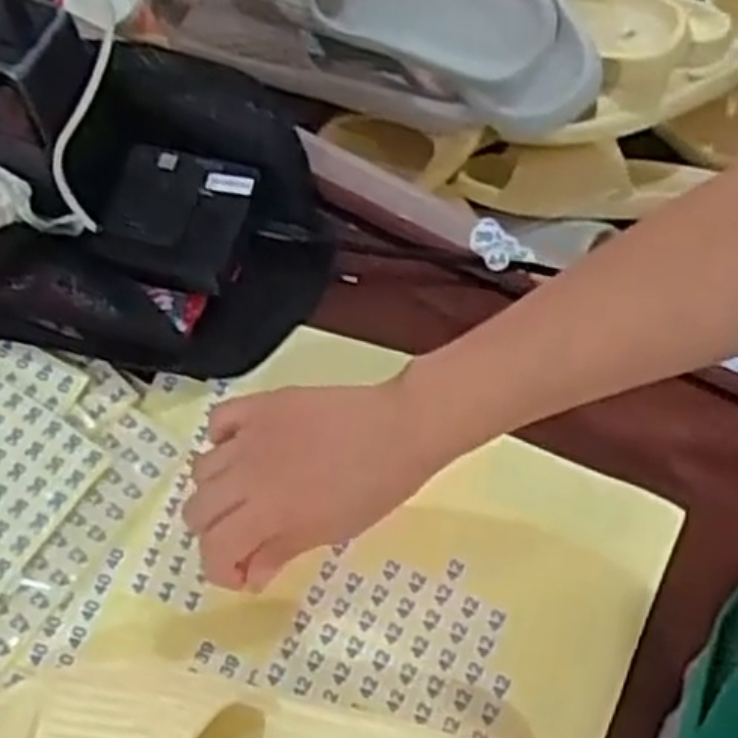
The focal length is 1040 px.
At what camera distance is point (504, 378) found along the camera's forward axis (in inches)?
17.52

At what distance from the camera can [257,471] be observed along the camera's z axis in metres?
0.477

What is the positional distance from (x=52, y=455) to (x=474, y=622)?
23.2 centimetres

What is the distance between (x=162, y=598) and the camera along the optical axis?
1.682ft

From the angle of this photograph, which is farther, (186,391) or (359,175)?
(359,175)

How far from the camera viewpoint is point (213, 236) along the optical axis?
57.2 centimetres

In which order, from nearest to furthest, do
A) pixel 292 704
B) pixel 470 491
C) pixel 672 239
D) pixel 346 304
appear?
pixel 672 239 → pixel 292 704 → pixel 470 491 → pixel 346 304

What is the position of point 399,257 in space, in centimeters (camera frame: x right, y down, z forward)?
(1.7, -6.3, 59.2)

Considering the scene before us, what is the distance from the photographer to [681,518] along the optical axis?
52.6cm

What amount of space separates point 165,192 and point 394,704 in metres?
0.298

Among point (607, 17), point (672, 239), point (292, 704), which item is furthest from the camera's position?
point (607, 17)

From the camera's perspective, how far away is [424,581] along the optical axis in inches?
20.13

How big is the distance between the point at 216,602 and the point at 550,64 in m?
0.439

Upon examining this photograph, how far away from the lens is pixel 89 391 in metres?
0.553

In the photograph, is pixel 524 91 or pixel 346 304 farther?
pixel 524 91

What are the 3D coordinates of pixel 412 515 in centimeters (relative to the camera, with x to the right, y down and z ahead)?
(2.2, 7.4, 52.3)

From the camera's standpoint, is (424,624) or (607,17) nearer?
(424,624)

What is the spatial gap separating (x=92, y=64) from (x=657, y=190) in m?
0.521

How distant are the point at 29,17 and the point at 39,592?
0.280 metres

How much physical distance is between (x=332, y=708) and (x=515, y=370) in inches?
6.77

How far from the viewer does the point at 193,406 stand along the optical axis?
0.554m

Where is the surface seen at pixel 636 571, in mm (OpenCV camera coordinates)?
(130, 99, 512)

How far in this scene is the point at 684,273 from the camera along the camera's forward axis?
0.403 meters
